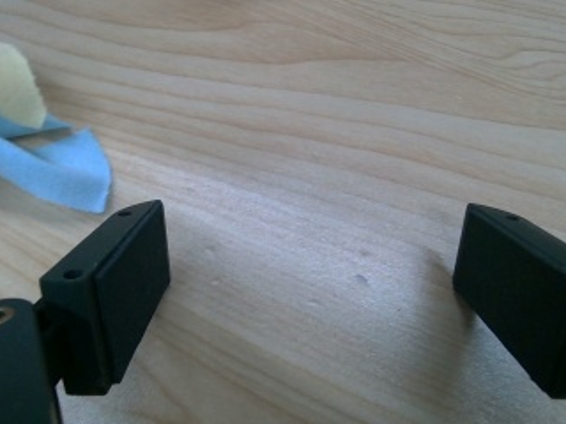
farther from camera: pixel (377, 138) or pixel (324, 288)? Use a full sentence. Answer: Checking pixel (377, 138) against pixel (324, 288), the farther from the camera turns out to be pixel (377, 138).
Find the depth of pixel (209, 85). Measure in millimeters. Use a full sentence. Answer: Measured from the camera, pixel (209, 85) is 133mm away.
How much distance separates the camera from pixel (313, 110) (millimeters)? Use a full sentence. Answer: The depth at pixel (313, 110) is 129mm.
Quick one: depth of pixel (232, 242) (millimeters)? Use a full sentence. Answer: The camera is separated from pixel (232, 242) by 106mm.
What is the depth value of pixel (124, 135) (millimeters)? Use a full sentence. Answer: Pixel (124, 135) is at a depth of 123mm.
